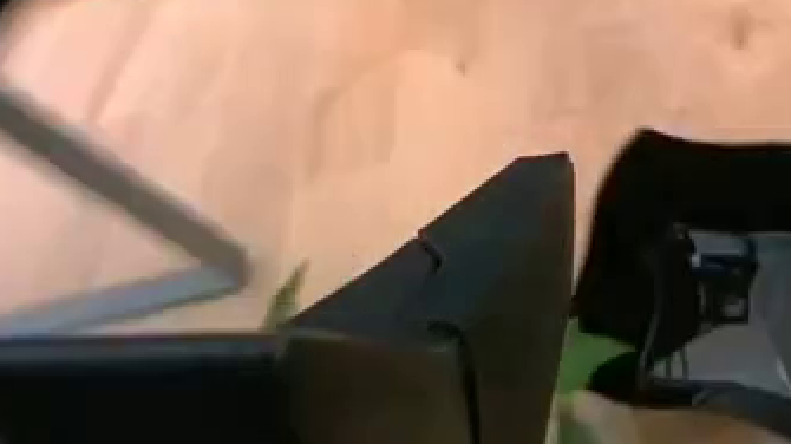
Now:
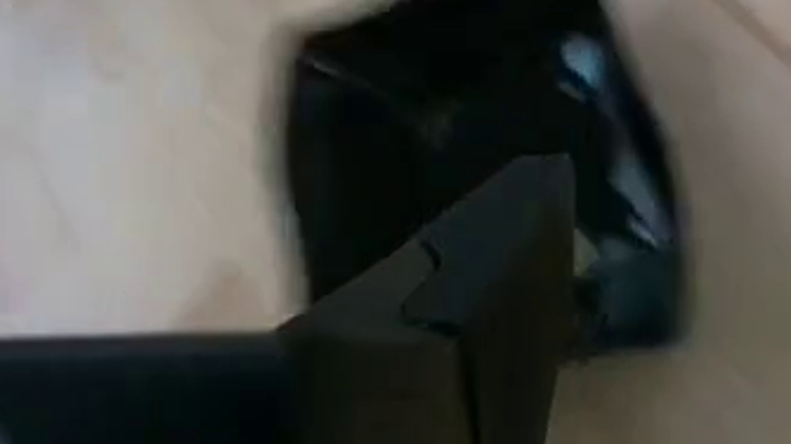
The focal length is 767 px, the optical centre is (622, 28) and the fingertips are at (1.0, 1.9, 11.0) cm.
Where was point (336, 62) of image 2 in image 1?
[649, 156]
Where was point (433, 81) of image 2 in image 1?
[708, 216]
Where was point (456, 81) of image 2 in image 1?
[721, 221]
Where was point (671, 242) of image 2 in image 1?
out of view
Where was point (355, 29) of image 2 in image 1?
[670, 140]
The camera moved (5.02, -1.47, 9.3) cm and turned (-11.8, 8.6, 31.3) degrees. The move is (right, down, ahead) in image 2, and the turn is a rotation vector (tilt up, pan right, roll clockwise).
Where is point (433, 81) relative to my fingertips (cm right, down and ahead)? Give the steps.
Match in image 1: (708, 216)
Lens distortion: small
Without the rotation = (708, 216) rotated by (11.8, -8.6, -31.3) degrees = (638, 22)
Disparity in x = 638 - 433 = 205 px
Pixels from centre = 638 - 622 = 16 px
Depth = (focal length · move right - pixels from centre · move ahead) / disparity = (767 · 5.02 - 16 · 9.3) / 205 = (3850.34 - 148.8) / 205 = 3701.54 / 205 = 18.1 cm
Right of the camera = (x - centre x) · depth / focal length = (433 - 622) · 18.1 / 767 = -4.5 cm
Down from the camera = (y - centre y) · depth / focal length = (81 - 28) · 18.1 / 767 = 1.3 cm
Offset = (right, down, depth) - fingertips = (-4.5, 1.3, 18.1) - (1.0, 1.9, 11.0) = (-5.5, -0.6, 7.1) cm
If I closed now, would that point be between the fingertips? no
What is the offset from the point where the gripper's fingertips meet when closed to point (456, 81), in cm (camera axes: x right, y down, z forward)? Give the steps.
Match in image 1: (721, 221)
Lens distortion: small
Without the rotation = (721, 221) rotated by (11.8, -8.6, -31.3) degrees = (651, 19)
Disparity in x = 651 - 456 = 195 px
Pixels from centre = 651 - 622 = 29 px
Depth = (focal length · move right - pixels from centre · move ahead) / disparity = (767 · 5.02 - 29 · 9.3) / 195 = (3850.34 - 269.7) / 195 = 3580.64 / 195 = 18.4 cm
Right of the camera = (x - centre x) · depth / focal length = (456 - 622) · 18.4 / 767 = -4.0 cm
Down from the camera = (y - centre y) · depth / focal length = (81 - 28) · 18.4 / 767 = 1.3 cm
Offset = (right, down, depth) - fingertips = (-4.0, 1.3, 18.4) - (1.0, 1.9, 11.0) = (-5.0, -0.6, 7.4) cm
If I closed now, would that point be between the fingertips? no
